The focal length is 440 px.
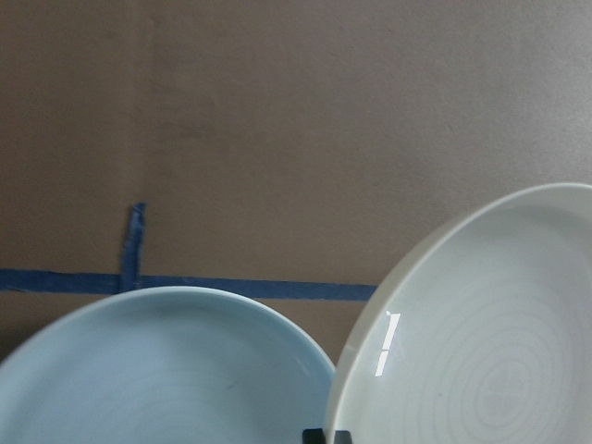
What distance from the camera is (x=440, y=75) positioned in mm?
271

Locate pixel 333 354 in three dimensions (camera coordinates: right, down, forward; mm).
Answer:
(21, 70, 243)

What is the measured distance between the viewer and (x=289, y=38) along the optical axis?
0.234m

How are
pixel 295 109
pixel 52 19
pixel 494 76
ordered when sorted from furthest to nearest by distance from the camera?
1. pixel 494 76
2. pixel 295 109
3. pixel 52 19

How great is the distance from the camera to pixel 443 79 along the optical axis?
0.272m

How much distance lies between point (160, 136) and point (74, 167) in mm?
41

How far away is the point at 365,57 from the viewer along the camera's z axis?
9.89 inches

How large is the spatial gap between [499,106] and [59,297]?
28.1 cm

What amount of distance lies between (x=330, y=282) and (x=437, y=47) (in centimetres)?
16.1

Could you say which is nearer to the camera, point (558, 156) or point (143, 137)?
point (143, 137)

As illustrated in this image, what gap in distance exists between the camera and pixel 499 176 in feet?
0.946

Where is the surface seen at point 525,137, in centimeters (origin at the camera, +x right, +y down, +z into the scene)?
(15.7, -6.4, 29.7)

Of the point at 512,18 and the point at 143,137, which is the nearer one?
the point at 143,137

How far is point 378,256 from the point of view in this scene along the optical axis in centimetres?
25.4

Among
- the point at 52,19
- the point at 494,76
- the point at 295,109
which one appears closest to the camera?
the point at 52,19

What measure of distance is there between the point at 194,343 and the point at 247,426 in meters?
0.051

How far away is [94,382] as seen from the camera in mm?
191

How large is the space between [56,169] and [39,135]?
0.053 ft

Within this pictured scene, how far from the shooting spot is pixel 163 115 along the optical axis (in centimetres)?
20.9

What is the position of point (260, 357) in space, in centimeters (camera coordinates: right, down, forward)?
(-1.8, 6.3, 21.6)

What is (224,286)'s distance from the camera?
0.723 feet

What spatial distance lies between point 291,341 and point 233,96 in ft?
0.419

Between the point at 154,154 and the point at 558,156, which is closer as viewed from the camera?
the point at 154,154
